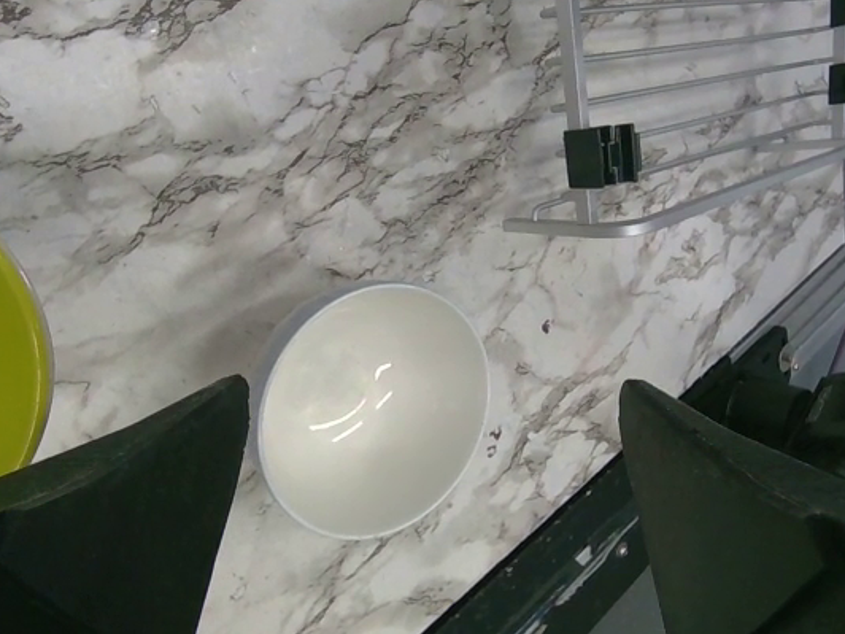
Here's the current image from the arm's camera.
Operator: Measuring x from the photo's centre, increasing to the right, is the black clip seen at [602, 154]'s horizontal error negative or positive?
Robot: Positive.
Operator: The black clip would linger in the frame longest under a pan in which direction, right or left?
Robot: Right.
